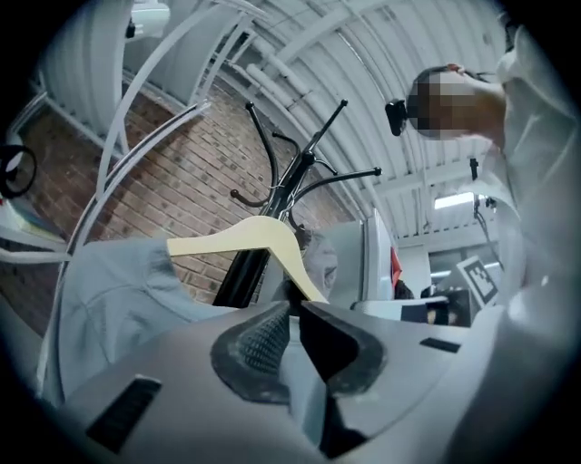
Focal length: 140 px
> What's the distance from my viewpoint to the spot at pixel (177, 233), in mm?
508 millimeters
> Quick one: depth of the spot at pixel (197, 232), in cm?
57.3 centimeters
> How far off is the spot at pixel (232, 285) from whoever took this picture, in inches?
8.0 inches
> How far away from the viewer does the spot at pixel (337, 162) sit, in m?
1.296 meters
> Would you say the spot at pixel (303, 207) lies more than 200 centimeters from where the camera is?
no
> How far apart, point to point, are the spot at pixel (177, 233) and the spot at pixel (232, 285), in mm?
524 millimeters
